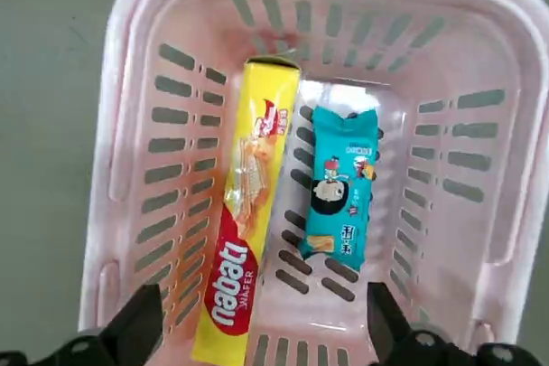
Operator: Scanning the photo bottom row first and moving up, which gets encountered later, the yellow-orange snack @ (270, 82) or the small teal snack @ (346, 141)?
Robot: the yellow-orange snack
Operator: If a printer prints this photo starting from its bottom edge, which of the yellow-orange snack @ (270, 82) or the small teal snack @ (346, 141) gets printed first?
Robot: the small teal snack
